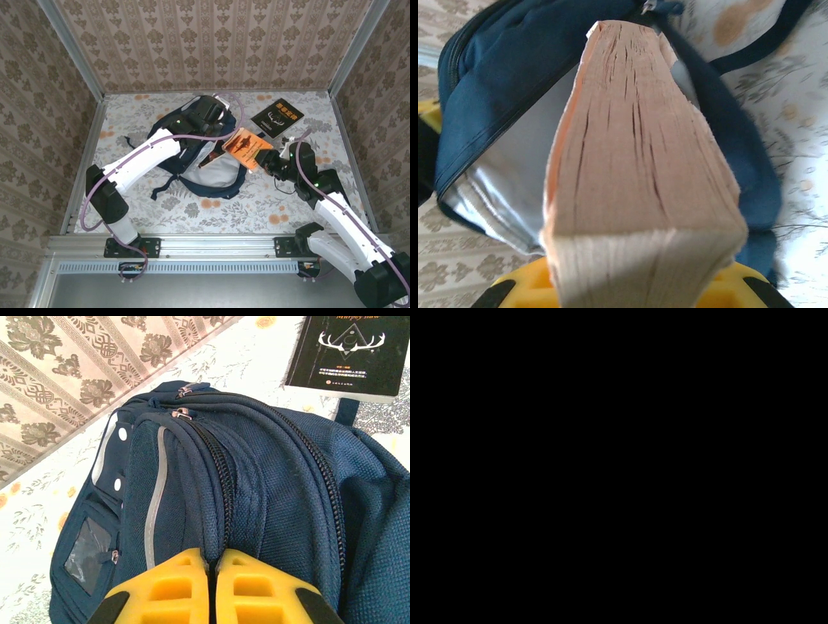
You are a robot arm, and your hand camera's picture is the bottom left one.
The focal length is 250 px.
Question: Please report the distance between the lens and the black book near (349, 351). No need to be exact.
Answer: 364 millimetres

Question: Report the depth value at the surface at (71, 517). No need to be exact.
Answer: 396 millimetres

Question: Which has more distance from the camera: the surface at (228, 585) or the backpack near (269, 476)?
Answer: The backpack near (269, 476)

